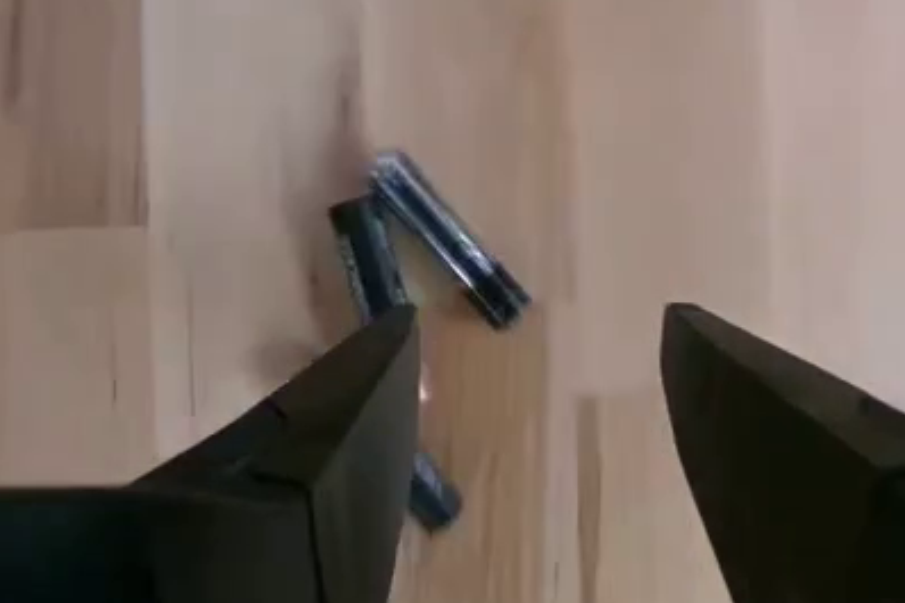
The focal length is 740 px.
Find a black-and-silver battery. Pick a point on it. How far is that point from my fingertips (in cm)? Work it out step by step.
Where the fingertips would meet: at (552, 337), depth ≈ 10.9 cm
Black-and-silver battery: at (405, 192), depth ≈ 15.3 cm
Forward = object depth - fingertip depth = 15.3 - 10.9 = 4.4 cm
Right of the fingertips ≈ -2.6 cm
Down from the fingertips ≈ -2.3 cm
Distance = √(forward² + right² + down²) = √(4.4² + (-2.6)² + (-2.3)²) = 5.6 cm
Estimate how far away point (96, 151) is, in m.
0.147
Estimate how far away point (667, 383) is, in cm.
10.3
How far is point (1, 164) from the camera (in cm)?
14.5
